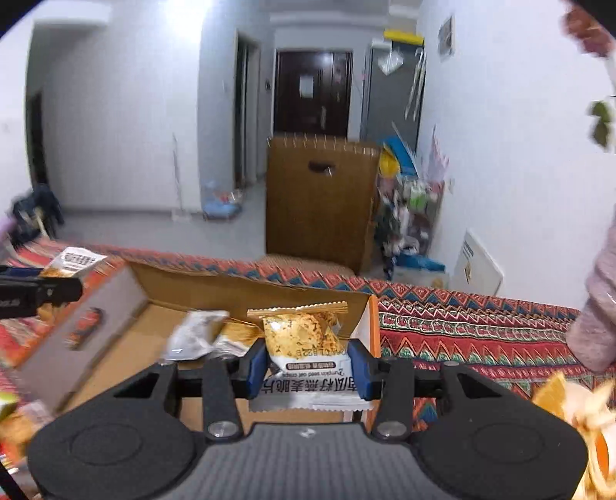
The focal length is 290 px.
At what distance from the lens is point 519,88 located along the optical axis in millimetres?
615

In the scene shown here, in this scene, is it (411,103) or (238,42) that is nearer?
(411,103)

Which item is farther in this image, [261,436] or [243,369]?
[243,369]

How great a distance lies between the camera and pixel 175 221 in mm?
2513

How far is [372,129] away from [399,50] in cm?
85.3

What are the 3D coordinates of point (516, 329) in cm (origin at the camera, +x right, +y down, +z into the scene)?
(31.3, 7.8, 34.5)

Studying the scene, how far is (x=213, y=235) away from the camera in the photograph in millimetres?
2272

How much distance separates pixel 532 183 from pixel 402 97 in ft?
6.62

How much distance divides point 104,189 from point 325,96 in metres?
3.29

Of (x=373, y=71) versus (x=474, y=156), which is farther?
(x=373, y=71)

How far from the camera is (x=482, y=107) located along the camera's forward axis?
94.5 centimetres

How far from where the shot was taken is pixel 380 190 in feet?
7.25

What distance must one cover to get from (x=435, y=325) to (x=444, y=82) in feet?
6.22

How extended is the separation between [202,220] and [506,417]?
278.9 cm

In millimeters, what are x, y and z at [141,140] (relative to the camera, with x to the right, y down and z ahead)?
(-1654, -1356, 2226)

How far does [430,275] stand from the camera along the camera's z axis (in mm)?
1348

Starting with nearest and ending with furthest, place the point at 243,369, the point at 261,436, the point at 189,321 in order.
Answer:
the point at 261,436
the point at 243,369
the point at 189,321

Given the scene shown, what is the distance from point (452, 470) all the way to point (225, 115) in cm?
326.3

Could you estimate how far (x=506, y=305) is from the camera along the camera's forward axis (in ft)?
1.28

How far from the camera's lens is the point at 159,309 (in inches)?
13.65

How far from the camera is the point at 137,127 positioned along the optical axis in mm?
2158

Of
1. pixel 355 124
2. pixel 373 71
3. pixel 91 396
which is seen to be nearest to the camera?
pixel 91 396

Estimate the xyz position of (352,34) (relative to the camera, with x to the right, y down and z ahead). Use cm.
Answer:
(61.2, -353.9, 300.1)
